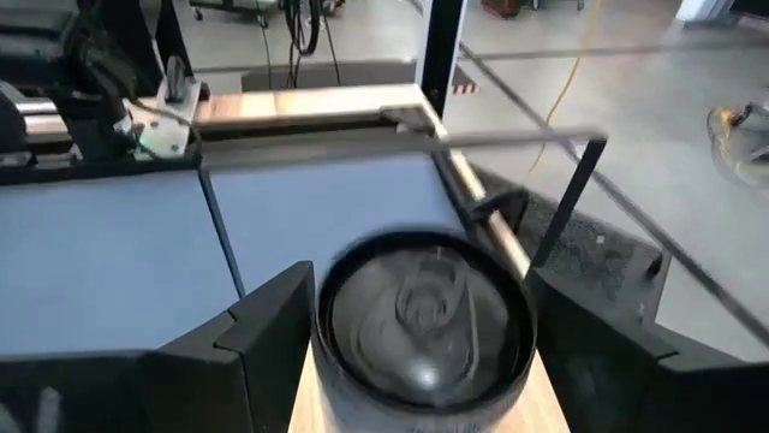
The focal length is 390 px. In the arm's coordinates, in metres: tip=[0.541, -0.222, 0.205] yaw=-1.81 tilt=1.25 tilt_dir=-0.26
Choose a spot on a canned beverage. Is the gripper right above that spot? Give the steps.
Canned beverage: pixel (425, 318)
Where the gripper would land: (426, 285)
Offset right in the picture ≈ -0.003 m
Offset up in the picture ≈ -0.017 m
Picture right, in the arm's axes = (cos(yaw), sin(yaw)) = (cos(-1.81), sin(-1.81)) = (-0.237, -0.972)
Picture up, in the arm's axes = (-sin(yaw), cos(yaw)) = (0.972, -0.237)
Move = offset right · picture right + offset up · picture up = -0.003 · (-0.237, -0.972) + (-0.017) · (0.972, -0.237) = (-0.016, 0.007) m
Target = tip + move = (0.541, -0.222) + (-0.016, 0.007) = (0.525, -0.215) m
Distance to move = √((-0.016)² + 0.007²) = 0.017 m
Lined up (within 0.02 m)? 0.017 < 0.02, so yes
